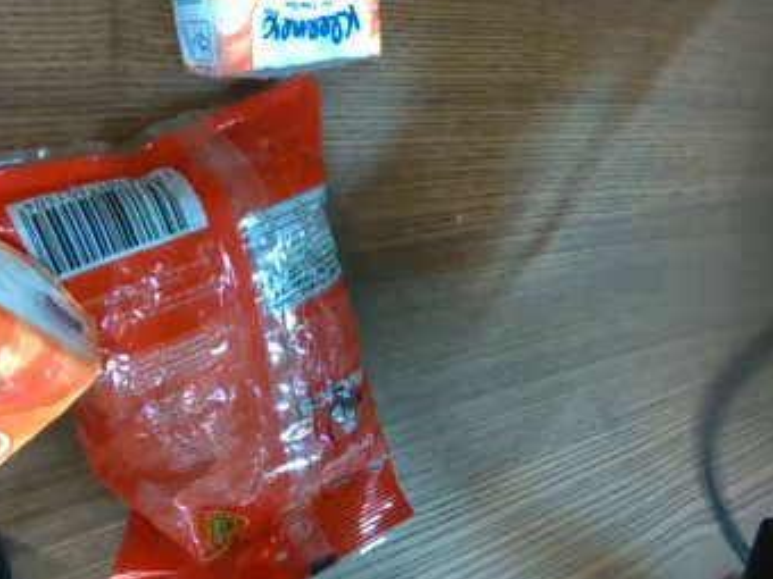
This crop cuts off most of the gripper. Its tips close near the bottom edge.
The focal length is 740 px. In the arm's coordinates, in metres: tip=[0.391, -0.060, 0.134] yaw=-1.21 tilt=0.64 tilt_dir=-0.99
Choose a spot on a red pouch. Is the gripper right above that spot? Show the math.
Red pouch: at (178, 228)
Where the gripper would land: (105, 313)
Error right in the picture ≈ 0.022 m
Error up in the picture ≈ 0.018 m
Picture right, in the arm's axes = (cos(yaw), sin(yaw)) = (cos(-1.21), sin(-1.21)) = (0.353, -0.936)
Picture up, in the arm's axes = (-sin(yaw), cos(yaw)) = (0.936, 0.353)
Move = error right × picture right + error up × picture up = 0.022 × (0.353, -0.936) + 0.018 × (0.936, 0.353) = (0.025, -0.014) m
Target = tip + move = (0.391, -0.060) + (0.025, -0.014) = (0.416, -0.074) m
Distance to move = √(0.025² + (-0.014)²) = 0.029 m
Lined up (within 0.02 m)? 0.029 ≥ 0.02, so no
